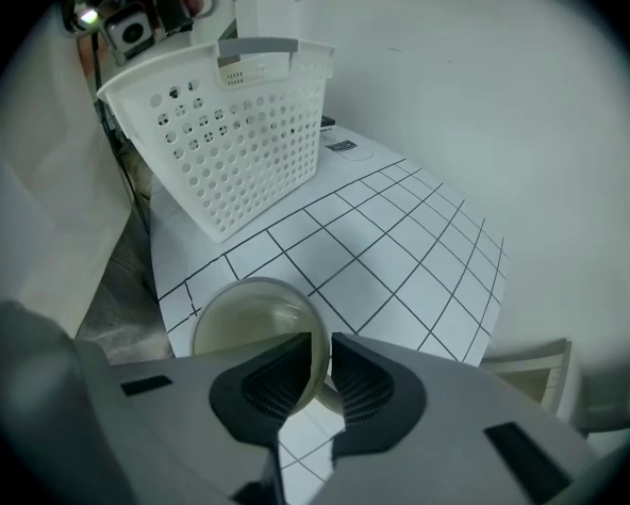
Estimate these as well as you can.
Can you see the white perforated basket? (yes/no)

yes

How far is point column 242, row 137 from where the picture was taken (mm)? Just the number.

140

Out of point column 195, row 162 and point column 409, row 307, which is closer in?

point column 195, row 162

